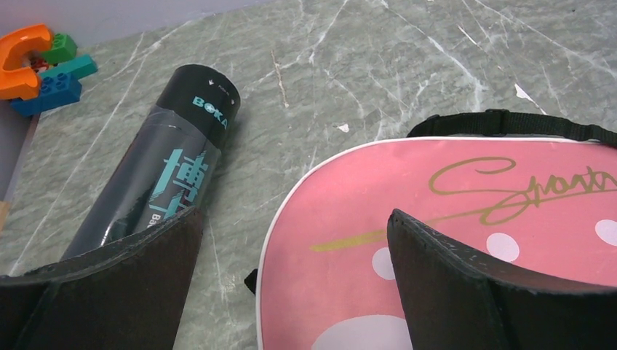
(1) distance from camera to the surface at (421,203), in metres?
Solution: Approximately 0.216 m.
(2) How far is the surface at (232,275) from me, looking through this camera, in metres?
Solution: Approximately 0.233 m.
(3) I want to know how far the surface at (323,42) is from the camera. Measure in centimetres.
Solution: Approximately 38.2 cm.
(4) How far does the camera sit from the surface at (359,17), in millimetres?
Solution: Approximately 405 mm.
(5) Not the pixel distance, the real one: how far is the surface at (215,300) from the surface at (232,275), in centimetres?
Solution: Approximately 2.0 cm.
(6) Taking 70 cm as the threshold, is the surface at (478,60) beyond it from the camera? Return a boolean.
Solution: False
